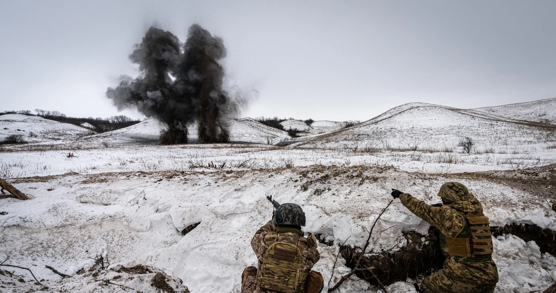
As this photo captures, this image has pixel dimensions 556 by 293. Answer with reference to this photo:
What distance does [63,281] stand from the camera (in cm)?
241

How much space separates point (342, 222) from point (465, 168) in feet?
23.7

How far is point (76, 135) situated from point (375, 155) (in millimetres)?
56964

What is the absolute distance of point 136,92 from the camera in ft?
97.7

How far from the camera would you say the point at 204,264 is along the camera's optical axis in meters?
3.76

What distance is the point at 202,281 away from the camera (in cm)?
353

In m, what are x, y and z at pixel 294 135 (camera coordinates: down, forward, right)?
(-2.84, 56.97, 4.17)

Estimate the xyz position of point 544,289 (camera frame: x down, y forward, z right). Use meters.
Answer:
(1.94, 3.02, 3.62)

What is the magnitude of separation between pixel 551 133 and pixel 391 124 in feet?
59.9

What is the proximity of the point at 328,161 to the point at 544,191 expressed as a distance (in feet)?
20.5

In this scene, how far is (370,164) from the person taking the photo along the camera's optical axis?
28.0ft

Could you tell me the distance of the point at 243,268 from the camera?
3.56m

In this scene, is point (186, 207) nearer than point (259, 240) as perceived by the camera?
No

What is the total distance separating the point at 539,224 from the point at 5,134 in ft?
196

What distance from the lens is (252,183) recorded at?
5633 millimetres

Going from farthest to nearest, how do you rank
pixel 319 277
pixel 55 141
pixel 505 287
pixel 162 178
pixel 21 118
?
1. pixel 21 118
2. pixel 55 141
3. pixel 162 178
4. pixel 505 287
5. pixel 319 277

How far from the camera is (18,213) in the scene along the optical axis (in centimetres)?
467

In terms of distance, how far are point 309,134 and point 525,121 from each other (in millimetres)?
39301

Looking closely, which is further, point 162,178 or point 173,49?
point 173,49

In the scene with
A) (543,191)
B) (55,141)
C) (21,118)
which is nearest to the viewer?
(543,191)

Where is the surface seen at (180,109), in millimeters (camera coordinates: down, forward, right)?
(-5310, 31781, -13880)

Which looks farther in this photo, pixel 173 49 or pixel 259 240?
pixel 173 49

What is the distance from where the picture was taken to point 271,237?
237 cm
